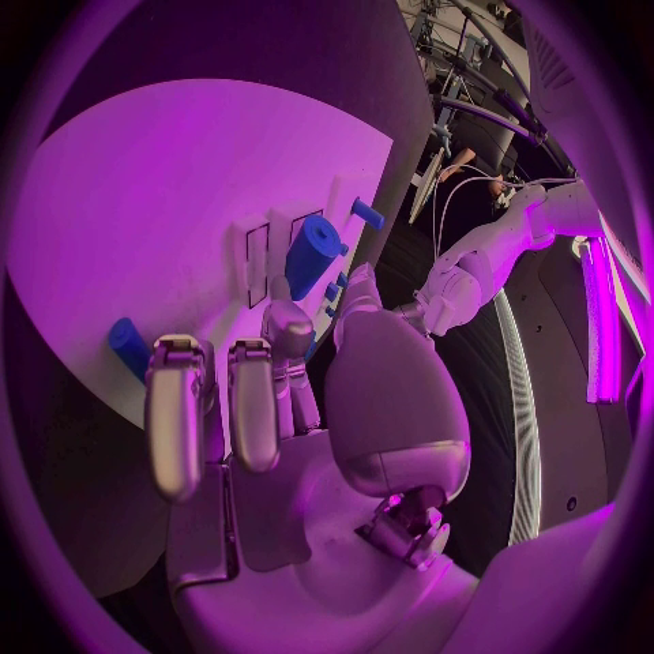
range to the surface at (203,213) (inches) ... 3.1
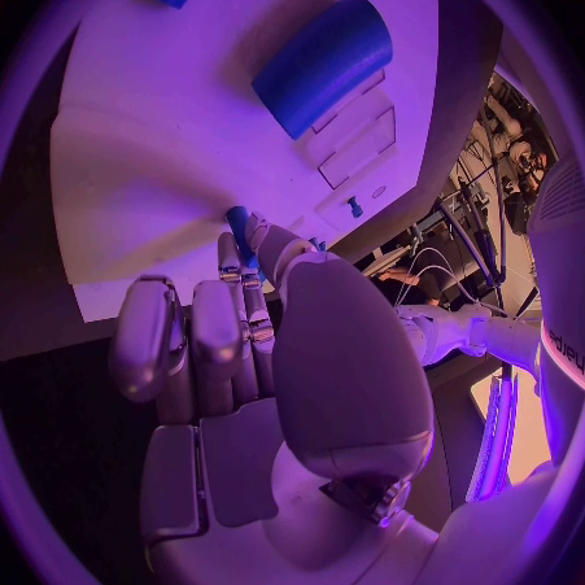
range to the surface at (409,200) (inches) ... 12.6
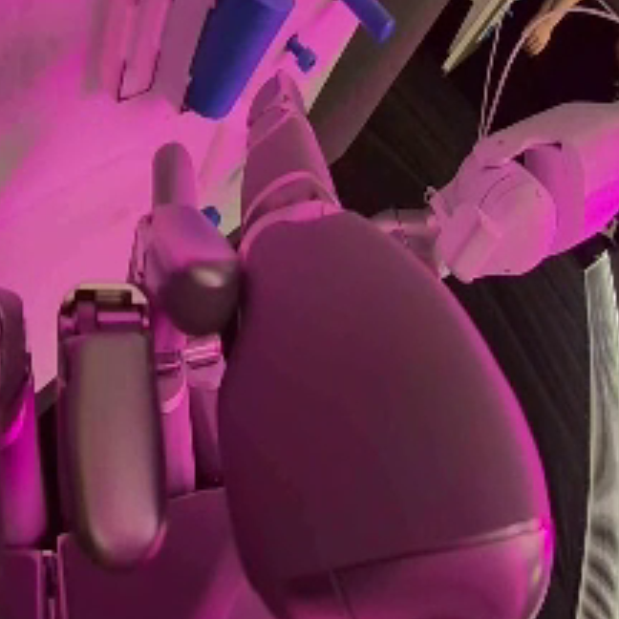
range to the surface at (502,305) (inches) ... 65.6
